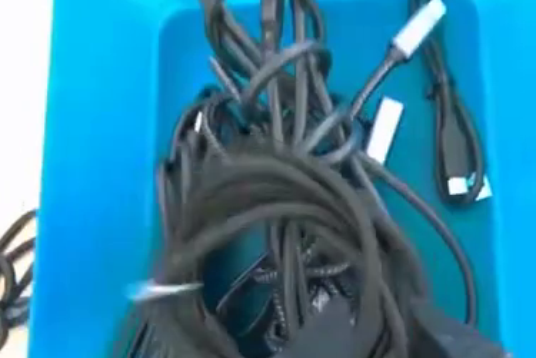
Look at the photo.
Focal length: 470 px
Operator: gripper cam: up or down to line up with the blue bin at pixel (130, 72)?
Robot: up
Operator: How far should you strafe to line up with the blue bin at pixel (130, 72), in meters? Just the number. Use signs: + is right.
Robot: -0.111
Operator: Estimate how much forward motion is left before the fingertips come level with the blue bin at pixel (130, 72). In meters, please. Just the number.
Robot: 0.140
